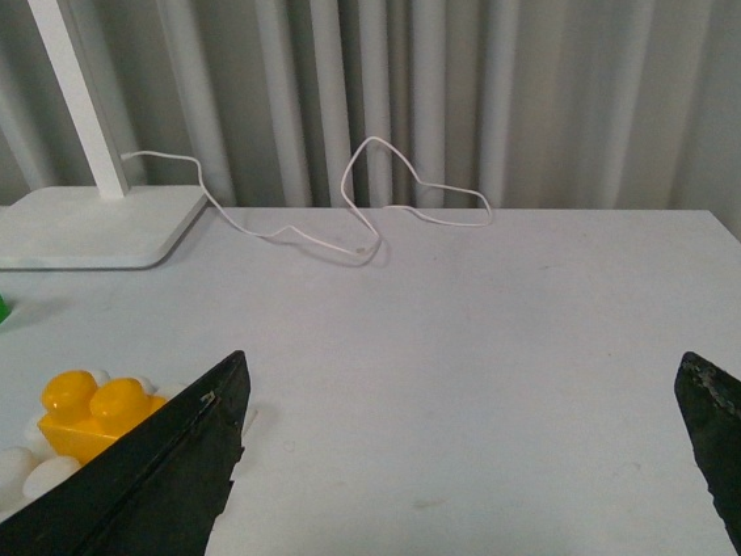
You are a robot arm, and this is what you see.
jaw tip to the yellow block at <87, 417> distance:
272 millimetres
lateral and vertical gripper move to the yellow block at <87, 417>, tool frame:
left 186 millimetres, down 154 millimetres
